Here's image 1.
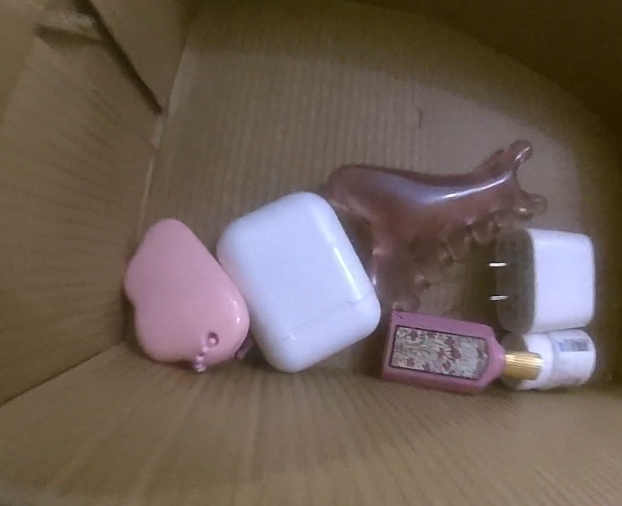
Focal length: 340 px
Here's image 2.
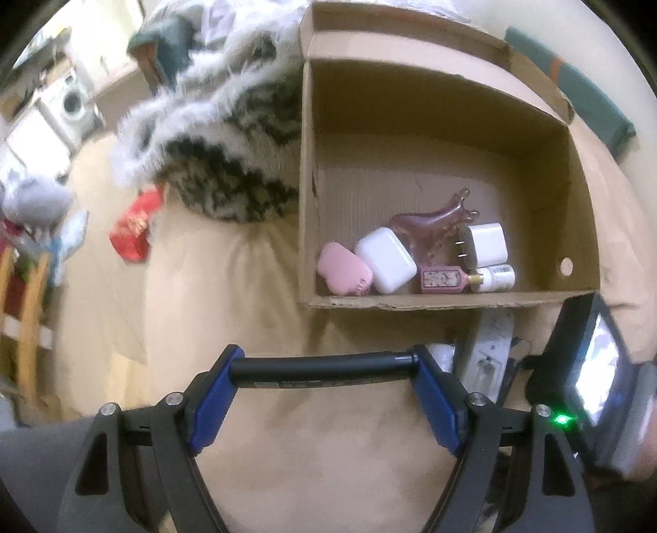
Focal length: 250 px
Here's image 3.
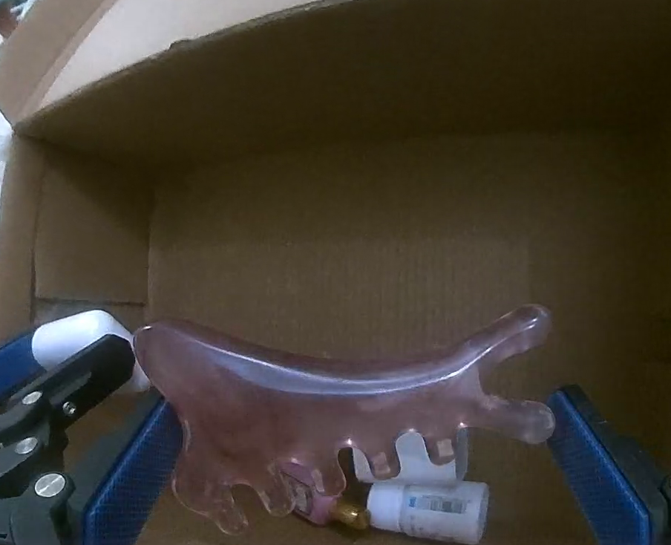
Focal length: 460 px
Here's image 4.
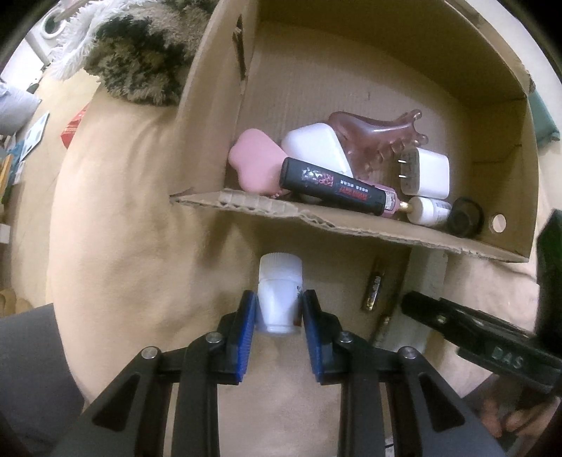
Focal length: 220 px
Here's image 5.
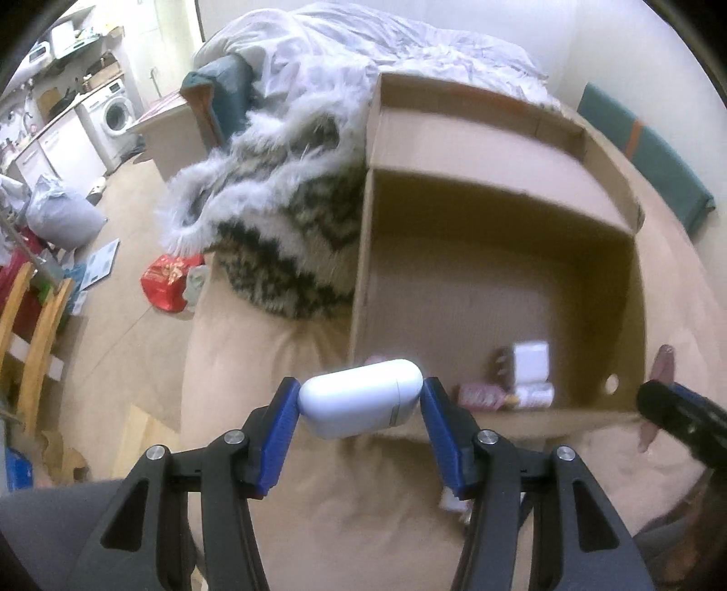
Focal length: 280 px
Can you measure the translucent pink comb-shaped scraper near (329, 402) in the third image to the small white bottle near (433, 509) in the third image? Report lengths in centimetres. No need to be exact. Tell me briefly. Close to 9 cm.
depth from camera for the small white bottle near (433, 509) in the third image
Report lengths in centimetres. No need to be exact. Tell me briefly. 16 cm from the camera.
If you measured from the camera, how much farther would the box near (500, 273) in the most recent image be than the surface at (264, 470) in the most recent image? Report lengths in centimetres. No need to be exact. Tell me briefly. My estimate is 21 cm.
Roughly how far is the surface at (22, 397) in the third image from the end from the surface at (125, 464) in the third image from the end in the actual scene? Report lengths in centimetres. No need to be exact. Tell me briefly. Best guess: 6 cm.
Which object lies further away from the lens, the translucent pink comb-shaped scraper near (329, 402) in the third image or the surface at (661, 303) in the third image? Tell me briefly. The surface at (661, 303) in the third image is further.
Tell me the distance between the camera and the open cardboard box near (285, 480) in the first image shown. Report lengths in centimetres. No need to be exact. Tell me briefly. 5 cm from the camera.
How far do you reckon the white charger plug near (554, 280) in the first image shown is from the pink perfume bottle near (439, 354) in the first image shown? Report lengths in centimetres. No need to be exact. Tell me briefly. The distance is about 6 cm.
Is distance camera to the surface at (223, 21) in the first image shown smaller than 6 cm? No.
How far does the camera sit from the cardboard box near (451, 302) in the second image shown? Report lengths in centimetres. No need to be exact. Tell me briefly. Approximately 14 cm.
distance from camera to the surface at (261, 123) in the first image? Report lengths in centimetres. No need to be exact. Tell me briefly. About 13 cm.
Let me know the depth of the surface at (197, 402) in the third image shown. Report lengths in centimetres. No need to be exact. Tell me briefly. Roughly 10 cm.
